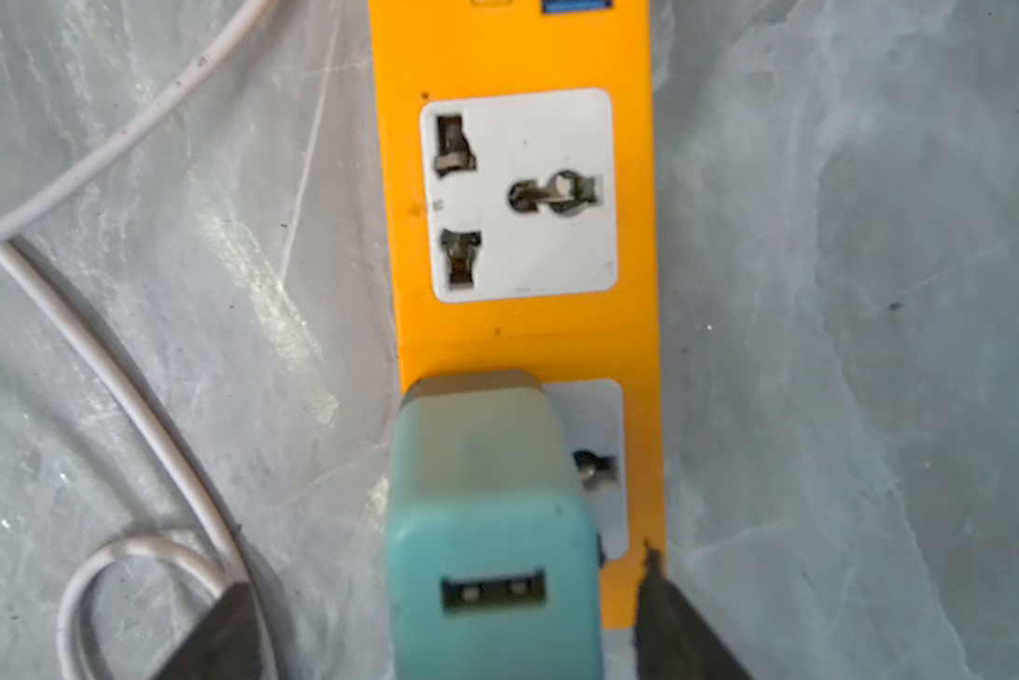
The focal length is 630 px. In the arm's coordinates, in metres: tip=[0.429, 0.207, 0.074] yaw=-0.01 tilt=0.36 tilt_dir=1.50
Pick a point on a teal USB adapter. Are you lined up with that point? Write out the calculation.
Teal USB adapter: at (496, 634)
Where the gripper would land: (455, 616)
Offset right in the image ≈ 0.005 m
Offset up in the image ≈ 0.011 m, ignoring height (the point only appears below the landing spot because of the viewpoint)
Image right, in the arm's axes = (cos(yaw), sin(yaw)) = (cos(-0.01), sin(-0.01)) = (1.000, -0.010)
Image up, in the arm's axes = (-sin(yaw), cos(yaw)) = (0.010, 1.000)
Move = offset right · image right + offset up · image up = 0.005 · (1.000, -0.010) + 0.011 · (0.010, 1.000) = (0.005, 0.011) m
Target = tip + move = (0.429, 0.207) + (0.005, 0.011) = (0.434, 0.218) m
Distance to move = √(0.005² + 0.011²) = 0.012 m
Lined up (within 0.02 m)? 0.012 < 0.02, so yes
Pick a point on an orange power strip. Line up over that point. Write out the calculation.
Orange power strip: at (507, 52)
Where the gripper would land: (455, 616)
Offset right in the image ≈ 0.009 m
Offset up in the image ≈ 0.083 m
Image right, in the arm's axes = (cos(yaw), sin(yaw)) = (cos(-0.01), sin(-0.01)) = (1.000, -0.010)
Image up, in the arm's axes = (-sin(yaw), cos(yaw)) = (0.010, 1.000)
Move = offset right · image right + offset up · image up = 0.009 · (1.000, -0.010) + 0.083 · (0.010, 1.000) = (0.010, 0.083) m
Target = tip + move = (0.429, 0.207) + (0.010, 0.083) = (0.439, 0.290) m
Distance to move = √(0.010² + 0.083²) = 0.084 m
Lined up to begin with (within 0.02 m)? 0.084 ≥ 0.02, so no
